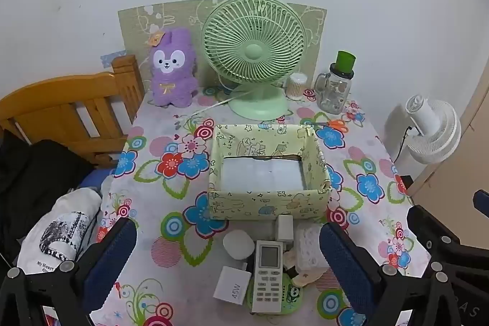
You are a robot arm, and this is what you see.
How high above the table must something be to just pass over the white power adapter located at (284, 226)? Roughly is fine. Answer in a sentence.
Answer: Measured up from the table, the highest point of the white power adapter located at (284, 226) is at 35 mm.
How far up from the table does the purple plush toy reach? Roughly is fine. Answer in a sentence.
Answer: In this pose, the height of the purple plush toy is 188 mm.
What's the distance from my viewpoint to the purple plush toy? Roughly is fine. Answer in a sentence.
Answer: From the lens, the purple plush toy is about 531 mm away.
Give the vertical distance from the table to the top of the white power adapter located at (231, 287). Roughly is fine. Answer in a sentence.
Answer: Measured up from the table, the highest point of the white power adapter located at (231, 287) is at 26 mm.
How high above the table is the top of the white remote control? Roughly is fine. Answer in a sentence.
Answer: The top of the white remote control is 30 mm above the table.
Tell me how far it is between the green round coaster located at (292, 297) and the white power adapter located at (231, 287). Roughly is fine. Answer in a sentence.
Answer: Taking depth into account, the green round coaster located at (292, 297) and the white power adapter located at (231, 287) are 102 mm apart.
